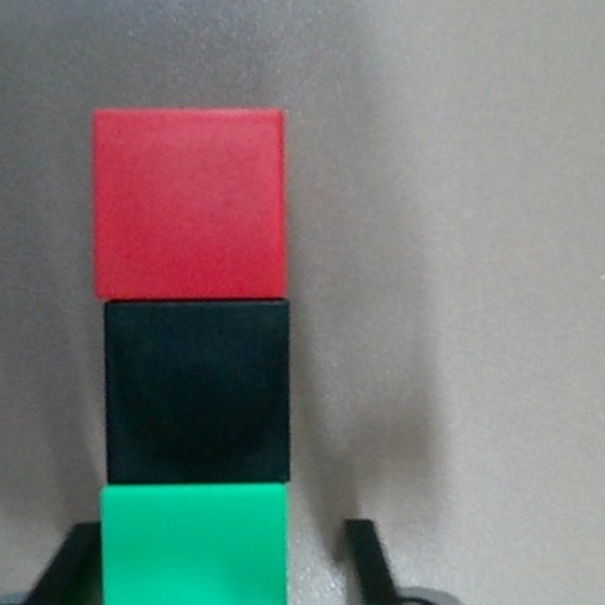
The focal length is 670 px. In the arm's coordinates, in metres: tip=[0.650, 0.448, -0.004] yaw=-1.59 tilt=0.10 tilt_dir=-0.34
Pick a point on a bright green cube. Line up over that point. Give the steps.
Bright green cube: at (192, 554)
Where the gripper would land: (224, 550)
Error right in the image ~ -0.004 m
Error up in the image ~ 0.016 m
Image right, in the arm's axes = (cos(yaw), sin(yaw)) = (cos(-1.59), sin(-1.59)) = (-0.019, -1.000)
Image up, in the arm's axes = (-sin(yaw), cos(yaw)) = (1.000, -0.019)
Move = error right * image right + error up * image up = -0.004 * (-0.019, -1.000) + 0.016 * (1.000, -0.019) = (0.016, 0.004) m
Target = tip + move = (0.650, 0.448) + (0.016, 0.004) = (0.666, 0.452) m
Length of the move = sqrt(0.016**2 + 0.004**2) = 0.016 m
Already lined up (within 0.02 m)? 0.016 < 0.02, so yes
